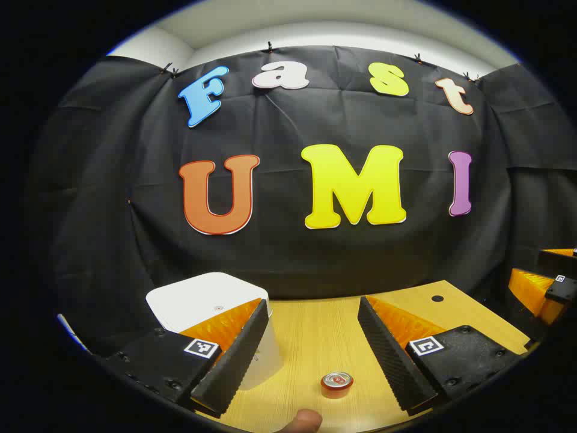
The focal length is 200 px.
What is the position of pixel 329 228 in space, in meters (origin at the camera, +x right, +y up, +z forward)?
(0.126, -0.043, 0.577)

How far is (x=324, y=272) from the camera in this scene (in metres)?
0.598

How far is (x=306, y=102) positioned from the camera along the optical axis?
0.573m

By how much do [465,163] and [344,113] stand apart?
0.540m

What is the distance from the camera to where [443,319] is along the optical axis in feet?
1.219

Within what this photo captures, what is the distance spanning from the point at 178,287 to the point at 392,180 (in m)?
0.674

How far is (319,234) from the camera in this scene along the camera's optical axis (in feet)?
1.901

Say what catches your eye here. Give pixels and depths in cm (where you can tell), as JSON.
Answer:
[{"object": "wooden table", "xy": [317, 337], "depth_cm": 45.2}, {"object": "red pop can", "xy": [336, 383]}, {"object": "white desktop bin", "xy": [206, 297]}]

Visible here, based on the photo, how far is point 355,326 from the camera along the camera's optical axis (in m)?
0.468

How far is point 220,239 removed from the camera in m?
0.608

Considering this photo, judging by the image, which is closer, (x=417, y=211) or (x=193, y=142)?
(x=417, y=211)

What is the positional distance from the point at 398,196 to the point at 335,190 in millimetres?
214

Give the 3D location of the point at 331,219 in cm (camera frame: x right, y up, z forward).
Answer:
(13.0, -0.9, 57.1)

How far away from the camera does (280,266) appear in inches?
23.60

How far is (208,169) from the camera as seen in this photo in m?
0.614

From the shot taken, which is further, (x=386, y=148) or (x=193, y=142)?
(x=193, y=142)

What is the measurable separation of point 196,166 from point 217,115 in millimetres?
245
